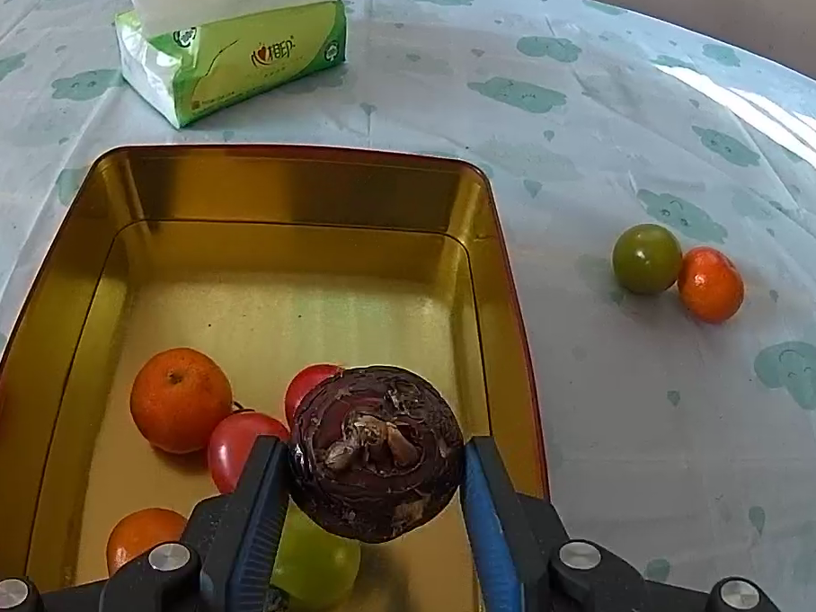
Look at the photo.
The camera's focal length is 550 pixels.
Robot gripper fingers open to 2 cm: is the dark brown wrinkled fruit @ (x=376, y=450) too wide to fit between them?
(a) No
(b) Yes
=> b
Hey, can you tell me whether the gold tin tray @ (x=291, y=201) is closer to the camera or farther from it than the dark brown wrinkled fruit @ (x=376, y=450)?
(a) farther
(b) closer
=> a
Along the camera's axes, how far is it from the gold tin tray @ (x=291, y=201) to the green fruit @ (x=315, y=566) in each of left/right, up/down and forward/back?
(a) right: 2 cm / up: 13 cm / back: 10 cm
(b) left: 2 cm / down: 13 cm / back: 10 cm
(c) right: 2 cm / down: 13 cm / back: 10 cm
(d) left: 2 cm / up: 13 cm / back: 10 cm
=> c
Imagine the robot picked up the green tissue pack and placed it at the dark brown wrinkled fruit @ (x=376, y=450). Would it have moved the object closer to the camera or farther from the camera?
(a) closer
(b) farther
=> a
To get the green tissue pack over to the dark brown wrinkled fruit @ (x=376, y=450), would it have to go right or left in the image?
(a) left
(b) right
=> b
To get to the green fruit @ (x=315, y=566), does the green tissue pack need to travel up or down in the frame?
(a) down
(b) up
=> a
